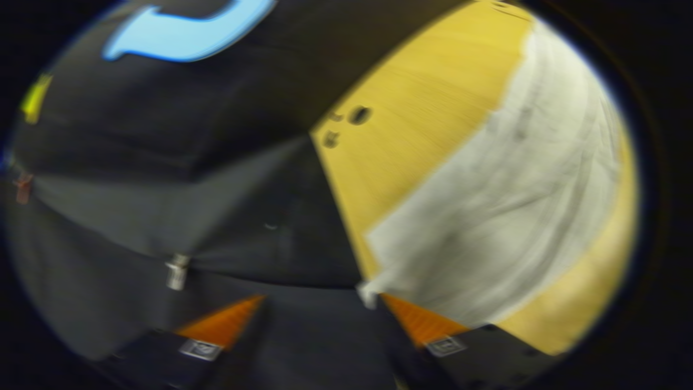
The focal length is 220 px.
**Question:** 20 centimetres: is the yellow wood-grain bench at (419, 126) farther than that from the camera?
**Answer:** yep

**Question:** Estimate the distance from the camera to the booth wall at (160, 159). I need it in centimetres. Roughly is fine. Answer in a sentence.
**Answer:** From the viewpoint of this photo, the booth wall at (160, 159) is 33 centimetres away.

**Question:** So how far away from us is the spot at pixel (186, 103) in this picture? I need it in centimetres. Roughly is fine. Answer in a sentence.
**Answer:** The camera sees the spot at pixel (186, 103) at a depth of 29 centimetres.

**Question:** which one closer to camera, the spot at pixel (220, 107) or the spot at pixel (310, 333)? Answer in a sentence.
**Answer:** Of the spot at pixel (220, 107) and the spot at pixel (310, 333), nearest the camera position is the spot at pixel (220, 107).

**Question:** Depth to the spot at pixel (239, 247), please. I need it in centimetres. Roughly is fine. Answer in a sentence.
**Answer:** Seen from the camera, the spot at pixel (239, 247) lies at a depth of 48 centimetres.

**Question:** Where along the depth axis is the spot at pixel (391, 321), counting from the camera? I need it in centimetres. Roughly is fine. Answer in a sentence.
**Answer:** The distance from the camera to the spot at pixel (391, 321) is 10 centimetres.

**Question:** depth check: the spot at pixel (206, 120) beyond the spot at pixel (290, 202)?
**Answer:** nope

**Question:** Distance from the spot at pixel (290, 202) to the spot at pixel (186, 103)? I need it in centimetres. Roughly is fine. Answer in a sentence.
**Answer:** Measured point to point, the spot at pixel (186, 103) and the spot at pixel (290, 202) are 41 centimetres apart.

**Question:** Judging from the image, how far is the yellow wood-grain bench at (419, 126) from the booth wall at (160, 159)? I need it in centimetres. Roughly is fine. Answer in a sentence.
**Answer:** The distance separating the yellow wood-grain bench at (419, 126) and the booth wall at (160, 159) is roughly 53 centimetres.

